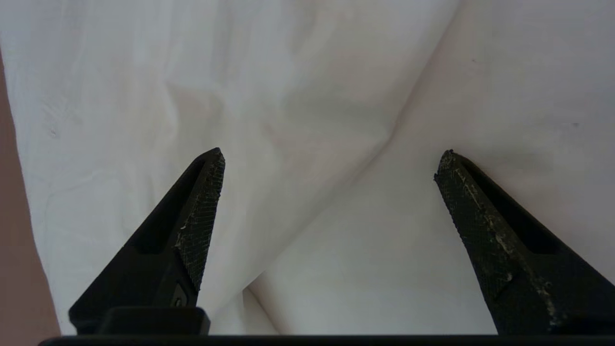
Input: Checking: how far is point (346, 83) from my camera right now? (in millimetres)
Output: roughly 137 mm
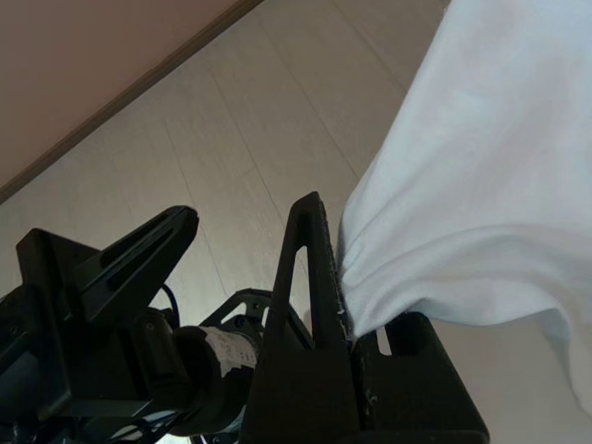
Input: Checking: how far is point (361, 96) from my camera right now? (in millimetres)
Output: roughly 1116 mm
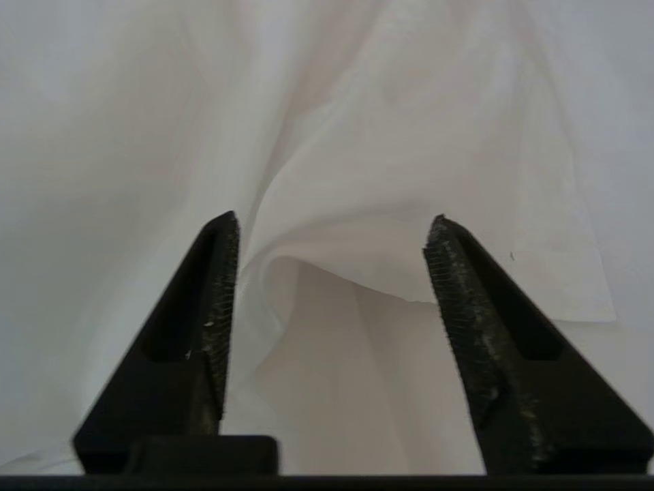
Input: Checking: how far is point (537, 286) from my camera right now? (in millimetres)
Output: roughly 202 mm
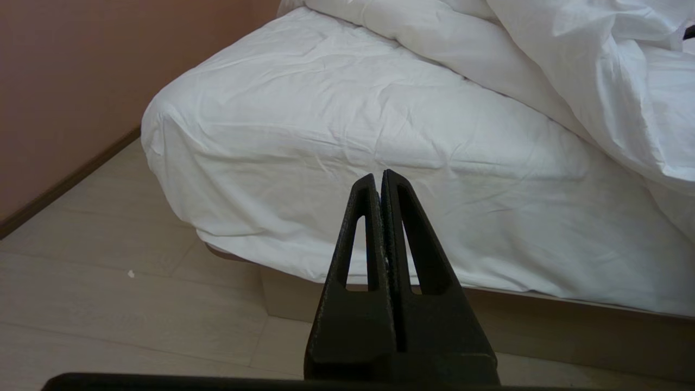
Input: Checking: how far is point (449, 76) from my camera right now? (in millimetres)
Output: roughly 643 mm
